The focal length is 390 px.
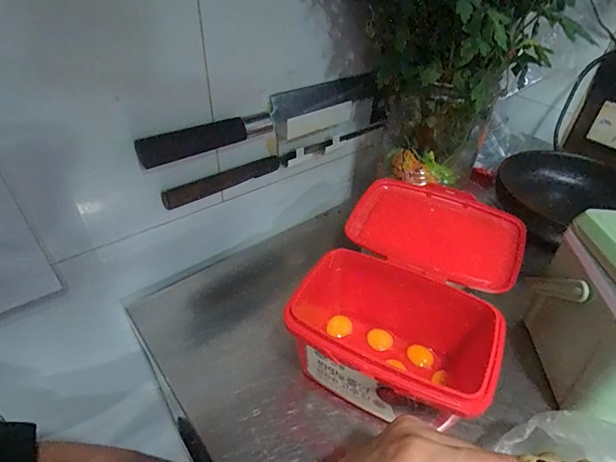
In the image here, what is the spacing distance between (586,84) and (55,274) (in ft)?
2.725

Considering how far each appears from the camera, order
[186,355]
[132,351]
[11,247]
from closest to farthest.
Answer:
[11,247], [132,351], [186,355]

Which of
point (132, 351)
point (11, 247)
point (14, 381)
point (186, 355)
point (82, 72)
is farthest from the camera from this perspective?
point (186, 355)

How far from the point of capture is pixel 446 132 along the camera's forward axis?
465 mm

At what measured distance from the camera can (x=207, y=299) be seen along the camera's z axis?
1.788ft

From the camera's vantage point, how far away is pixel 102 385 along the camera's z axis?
0.510 metres

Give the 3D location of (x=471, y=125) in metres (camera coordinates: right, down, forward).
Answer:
(0.194, -0.125, 0.462)

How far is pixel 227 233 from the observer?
0.499 meters

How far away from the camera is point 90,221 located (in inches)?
15.14

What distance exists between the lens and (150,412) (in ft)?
1.889

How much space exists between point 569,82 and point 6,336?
88.7 centimetres

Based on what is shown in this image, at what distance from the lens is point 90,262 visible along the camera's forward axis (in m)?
0.407

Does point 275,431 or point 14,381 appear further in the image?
point 14,381

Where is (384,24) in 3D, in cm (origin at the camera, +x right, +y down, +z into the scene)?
(8.4, -22.9, 43.3)

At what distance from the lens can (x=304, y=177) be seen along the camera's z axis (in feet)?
1.714

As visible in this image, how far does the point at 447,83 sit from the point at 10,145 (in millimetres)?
408

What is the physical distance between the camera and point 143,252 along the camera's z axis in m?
0.440

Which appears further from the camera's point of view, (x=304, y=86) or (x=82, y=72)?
(x=304, y=86)

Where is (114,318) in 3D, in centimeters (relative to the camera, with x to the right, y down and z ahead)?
(-23.1, 10.4, 46.4)

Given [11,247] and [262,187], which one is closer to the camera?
[11,247]

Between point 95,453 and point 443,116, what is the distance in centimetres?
46.6

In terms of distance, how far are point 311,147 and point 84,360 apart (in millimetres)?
379

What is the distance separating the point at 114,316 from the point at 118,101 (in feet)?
0.814
